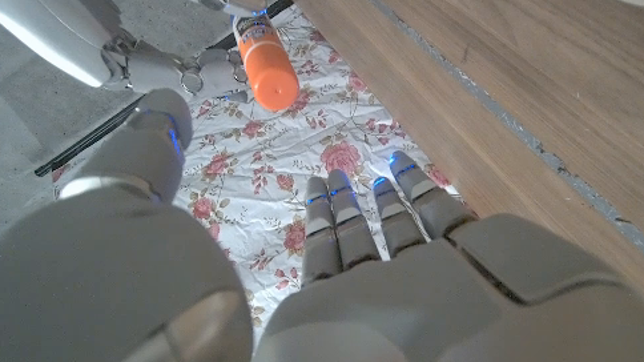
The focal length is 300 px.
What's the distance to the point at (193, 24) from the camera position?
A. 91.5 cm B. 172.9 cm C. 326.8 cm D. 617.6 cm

A. 91.5 cm

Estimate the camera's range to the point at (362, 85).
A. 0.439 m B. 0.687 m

B. 0.687 m

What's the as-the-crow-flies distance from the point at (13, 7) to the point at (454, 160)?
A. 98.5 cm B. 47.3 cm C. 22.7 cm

B. 47.3 cm

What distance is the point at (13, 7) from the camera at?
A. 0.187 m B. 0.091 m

A. 0.187 m

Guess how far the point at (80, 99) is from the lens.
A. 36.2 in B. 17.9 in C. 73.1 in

A. 36.2 in

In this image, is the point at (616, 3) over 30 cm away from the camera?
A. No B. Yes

A. No

